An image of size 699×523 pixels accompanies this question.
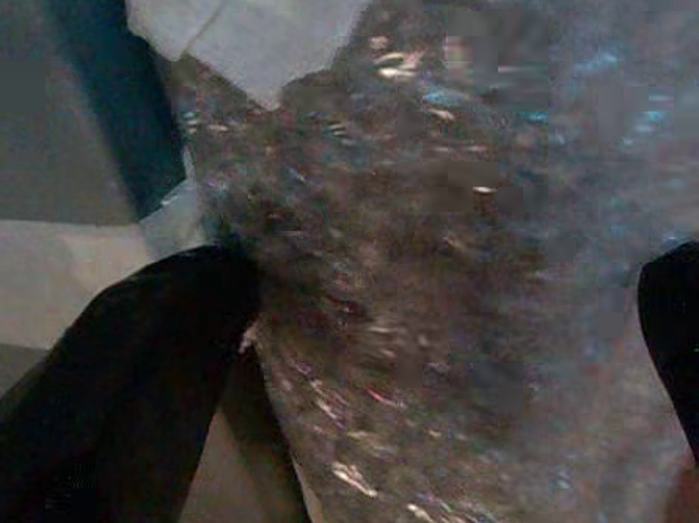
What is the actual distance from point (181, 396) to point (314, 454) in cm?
4.2

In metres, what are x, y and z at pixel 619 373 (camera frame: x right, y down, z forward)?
(0.045, 0.019, 0.105)

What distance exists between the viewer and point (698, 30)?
7.7 cm

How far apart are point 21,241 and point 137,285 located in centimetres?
3.4

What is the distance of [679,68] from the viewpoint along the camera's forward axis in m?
0.079

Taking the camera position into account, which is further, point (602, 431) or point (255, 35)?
point (602, 431)

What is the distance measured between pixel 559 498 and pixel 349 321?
53mm

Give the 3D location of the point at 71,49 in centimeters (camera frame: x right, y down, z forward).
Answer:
(-3.2, -2.5, 7.6)

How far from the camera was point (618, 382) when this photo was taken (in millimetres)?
106

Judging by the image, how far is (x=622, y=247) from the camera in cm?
9.1

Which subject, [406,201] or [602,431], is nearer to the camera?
[406,201]

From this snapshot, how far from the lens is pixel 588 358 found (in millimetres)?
100

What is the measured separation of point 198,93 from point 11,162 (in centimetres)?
2.9

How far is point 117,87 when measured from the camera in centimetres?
8.1

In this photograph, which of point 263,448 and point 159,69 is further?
point 263,448

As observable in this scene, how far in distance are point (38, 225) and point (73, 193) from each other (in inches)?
0.50

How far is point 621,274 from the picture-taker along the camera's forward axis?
0.094 metres

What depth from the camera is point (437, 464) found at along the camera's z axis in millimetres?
107

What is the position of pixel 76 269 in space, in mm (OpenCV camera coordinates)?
(-42, 1, 102)

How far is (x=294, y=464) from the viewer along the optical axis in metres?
0.125

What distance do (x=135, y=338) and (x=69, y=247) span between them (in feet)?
0.115
